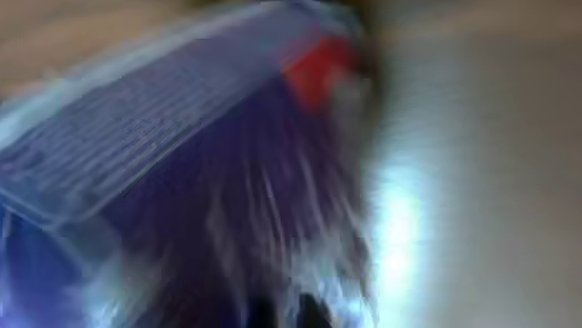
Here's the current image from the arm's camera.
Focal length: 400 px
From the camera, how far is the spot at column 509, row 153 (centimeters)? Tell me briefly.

That's 15.9 cm.

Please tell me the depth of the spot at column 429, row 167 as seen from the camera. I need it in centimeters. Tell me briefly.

About 16.9 cm.

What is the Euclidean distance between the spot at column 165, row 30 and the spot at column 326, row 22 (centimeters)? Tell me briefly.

The distance is about 6.6 cm.

